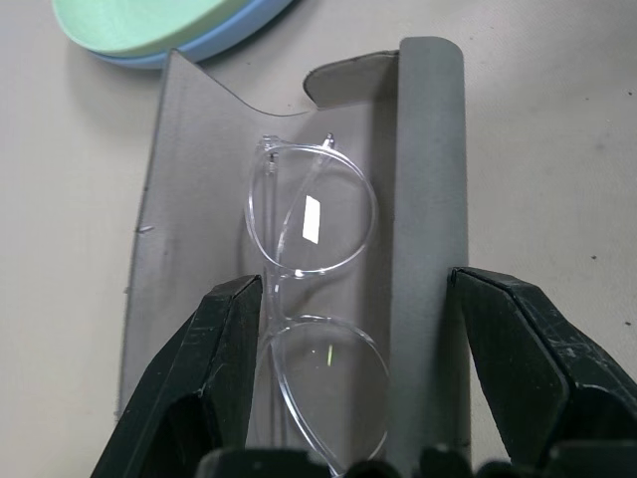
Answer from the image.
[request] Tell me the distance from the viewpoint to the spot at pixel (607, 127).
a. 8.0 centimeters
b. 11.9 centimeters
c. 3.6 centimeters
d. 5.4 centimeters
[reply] b.
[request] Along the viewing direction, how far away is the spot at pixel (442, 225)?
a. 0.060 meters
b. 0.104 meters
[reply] b.
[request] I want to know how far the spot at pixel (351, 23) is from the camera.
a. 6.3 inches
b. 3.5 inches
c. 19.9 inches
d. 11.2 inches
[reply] a.
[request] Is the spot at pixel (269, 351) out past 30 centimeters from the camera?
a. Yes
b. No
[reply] b.
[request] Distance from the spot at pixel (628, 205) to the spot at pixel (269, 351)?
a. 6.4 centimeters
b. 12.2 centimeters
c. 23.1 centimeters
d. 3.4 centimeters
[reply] b.
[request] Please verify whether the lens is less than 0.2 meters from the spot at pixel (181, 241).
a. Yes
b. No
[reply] a.
